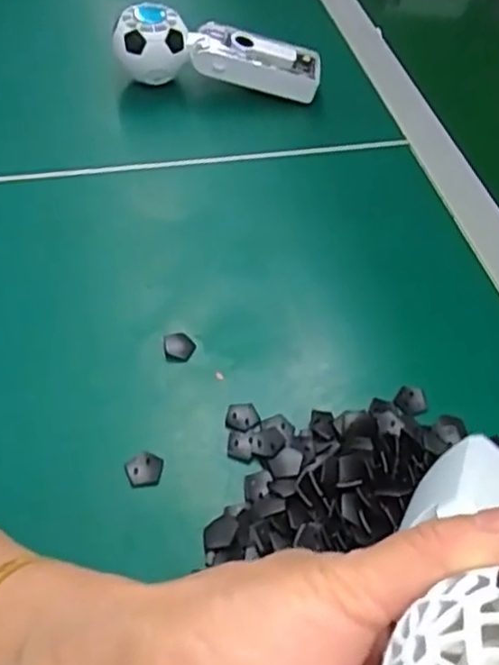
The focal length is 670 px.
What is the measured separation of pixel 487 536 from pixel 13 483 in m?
0.265

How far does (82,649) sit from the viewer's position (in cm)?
18.3

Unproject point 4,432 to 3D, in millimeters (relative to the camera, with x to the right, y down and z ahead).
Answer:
(-136, 55, 385)

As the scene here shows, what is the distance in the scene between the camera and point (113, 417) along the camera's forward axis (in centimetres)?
38.7

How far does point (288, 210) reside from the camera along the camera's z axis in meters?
0.486

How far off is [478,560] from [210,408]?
225 millimetres

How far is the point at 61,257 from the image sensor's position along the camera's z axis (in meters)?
0.460

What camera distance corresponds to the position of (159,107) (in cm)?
59.3

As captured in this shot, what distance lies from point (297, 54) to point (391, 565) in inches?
19.35

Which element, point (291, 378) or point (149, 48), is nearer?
point (291, 378)

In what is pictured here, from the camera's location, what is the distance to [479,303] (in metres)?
0.454

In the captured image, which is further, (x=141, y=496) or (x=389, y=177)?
(x=389, y=177)

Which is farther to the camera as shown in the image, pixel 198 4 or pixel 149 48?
pixel 198 4

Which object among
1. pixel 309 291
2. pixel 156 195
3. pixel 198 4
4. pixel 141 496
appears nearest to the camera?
pixel 141 496

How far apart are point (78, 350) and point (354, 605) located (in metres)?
0.280

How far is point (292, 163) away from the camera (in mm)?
527

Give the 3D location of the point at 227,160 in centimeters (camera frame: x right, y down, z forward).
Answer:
(-1.7, -13.5, 52.7)

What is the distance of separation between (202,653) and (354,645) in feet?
0.127

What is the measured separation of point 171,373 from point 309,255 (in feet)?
0.427

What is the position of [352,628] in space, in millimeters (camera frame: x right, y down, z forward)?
(26, 76, 175)

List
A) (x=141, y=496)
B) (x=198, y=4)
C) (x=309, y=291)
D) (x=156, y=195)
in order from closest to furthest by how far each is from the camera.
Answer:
(x=141, y=496)
(x=309, y=291)
(x=156, y=195)
(x=198, y=4)

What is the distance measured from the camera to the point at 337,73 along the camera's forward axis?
2.735 ft

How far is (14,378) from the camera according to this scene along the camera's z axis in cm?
40.5
